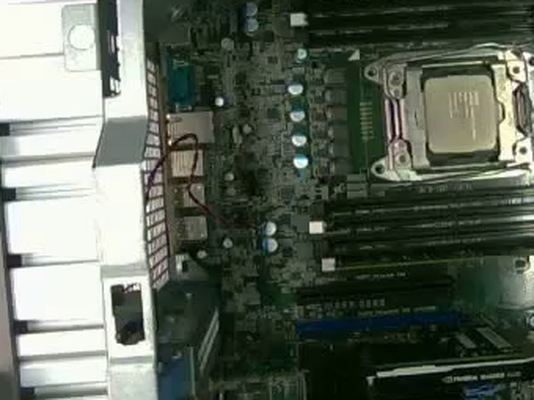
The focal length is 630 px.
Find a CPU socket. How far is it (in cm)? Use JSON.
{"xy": [459, 113], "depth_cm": 35.2}
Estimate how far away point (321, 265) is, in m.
0.354
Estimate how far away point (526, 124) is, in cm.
35.5
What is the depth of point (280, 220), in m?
0.355
